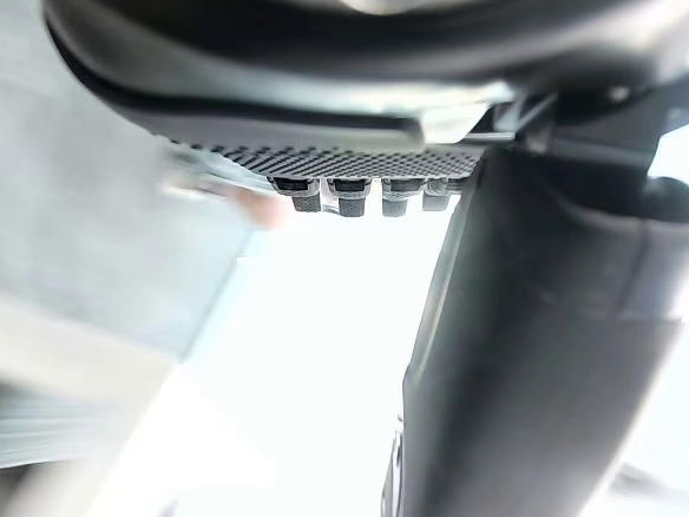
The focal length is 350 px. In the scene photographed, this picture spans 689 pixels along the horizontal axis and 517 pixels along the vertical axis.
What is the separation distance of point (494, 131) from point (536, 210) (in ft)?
0.05

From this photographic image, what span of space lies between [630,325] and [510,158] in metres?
0.03

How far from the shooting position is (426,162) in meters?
0.07

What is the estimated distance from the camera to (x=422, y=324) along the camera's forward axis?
0.207ft

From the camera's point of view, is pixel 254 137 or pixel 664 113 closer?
pixel 664 113

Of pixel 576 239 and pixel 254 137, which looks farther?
pixel 254 137

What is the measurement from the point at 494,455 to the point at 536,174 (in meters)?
0.04

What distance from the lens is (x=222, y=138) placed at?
6.6 centimetres

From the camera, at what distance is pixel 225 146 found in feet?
0.24

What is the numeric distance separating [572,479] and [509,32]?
6.1 cm

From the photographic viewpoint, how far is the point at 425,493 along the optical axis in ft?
0.19

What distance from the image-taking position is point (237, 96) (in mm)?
51

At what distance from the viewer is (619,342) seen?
4.2 cm

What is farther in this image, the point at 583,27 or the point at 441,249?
the point at 441,249

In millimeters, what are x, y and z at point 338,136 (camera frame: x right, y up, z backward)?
(-1, 20, -60)

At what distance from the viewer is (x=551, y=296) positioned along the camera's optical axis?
0.04 metres

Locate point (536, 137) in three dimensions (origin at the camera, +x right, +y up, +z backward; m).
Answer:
(0.026, 0.016, -0.046)

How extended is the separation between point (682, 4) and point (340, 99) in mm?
39

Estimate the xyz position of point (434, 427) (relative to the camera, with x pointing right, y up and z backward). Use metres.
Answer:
(0.015, -0.028, -0.056)

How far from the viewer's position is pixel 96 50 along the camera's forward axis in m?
0.05

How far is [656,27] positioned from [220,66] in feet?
0.17
